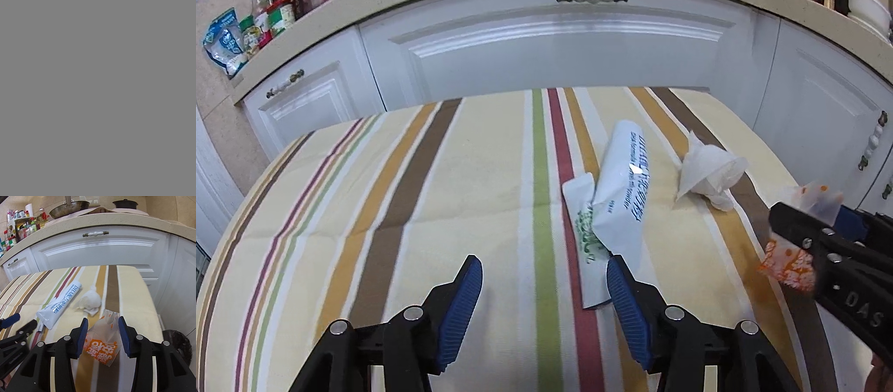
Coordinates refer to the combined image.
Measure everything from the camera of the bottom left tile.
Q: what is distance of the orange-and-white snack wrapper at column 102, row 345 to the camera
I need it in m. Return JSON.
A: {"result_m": 0.110}
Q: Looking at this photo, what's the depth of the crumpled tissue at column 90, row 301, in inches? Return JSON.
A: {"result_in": 6.4}
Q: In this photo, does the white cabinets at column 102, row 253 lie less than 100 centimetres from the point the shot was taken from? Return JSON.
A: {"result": true}
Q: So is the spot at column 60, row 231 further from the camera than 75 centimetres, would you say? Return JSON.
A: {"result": false}
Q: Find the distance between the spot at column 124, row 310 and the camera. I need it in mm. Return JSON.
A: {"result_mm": 175}
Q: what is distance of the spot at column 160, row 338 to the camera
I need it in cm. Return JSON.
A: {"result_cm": 12.0}
